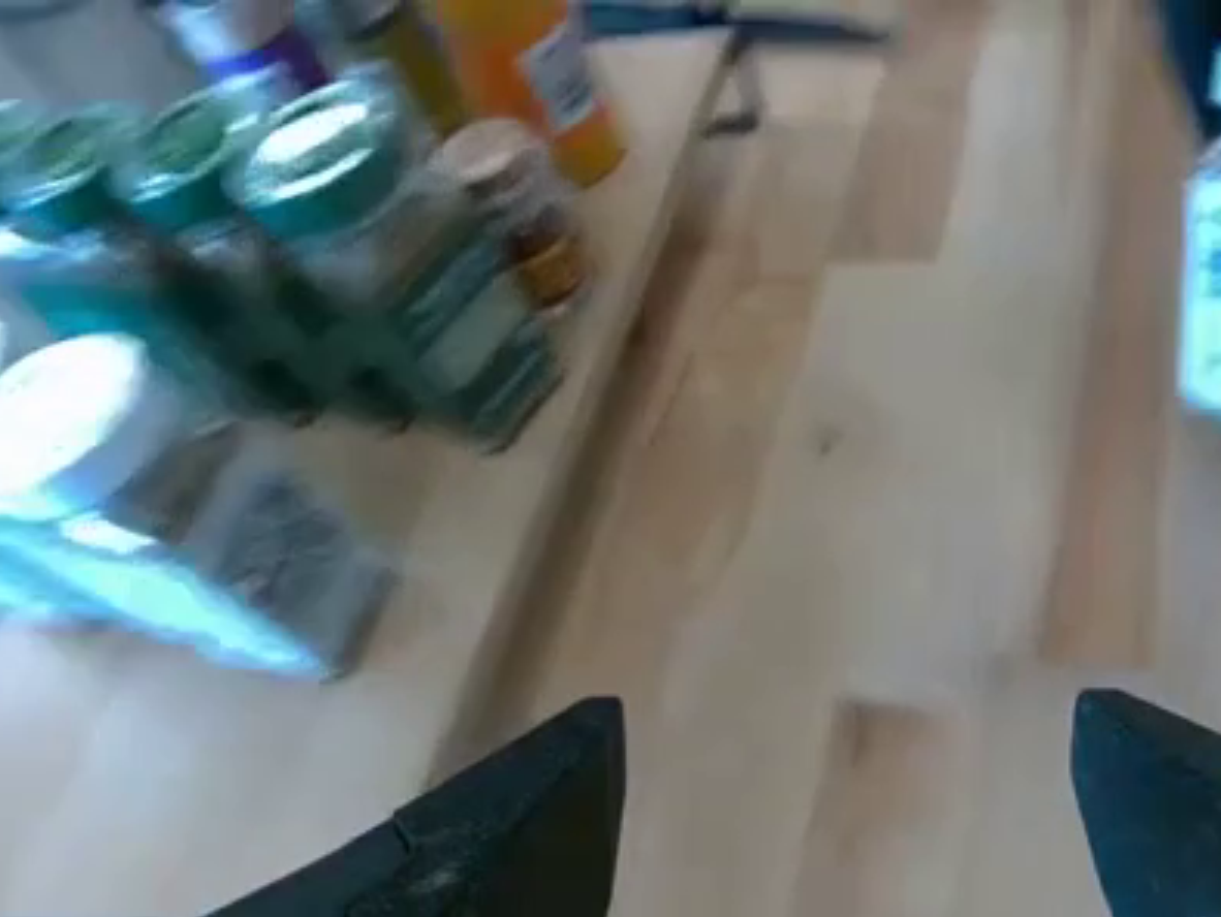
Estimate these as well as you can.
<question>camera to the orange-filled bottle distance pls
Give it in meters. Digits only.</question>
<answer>0.347</answer>
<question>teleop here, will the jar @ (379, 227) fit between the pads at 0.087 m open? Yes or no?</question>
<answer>Yes</answer>
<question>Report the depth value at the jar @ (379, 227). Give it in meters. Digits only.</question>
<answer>0.260</answer>
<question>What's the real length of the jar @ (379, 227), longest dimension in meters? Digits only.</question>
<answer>0.108</answer>
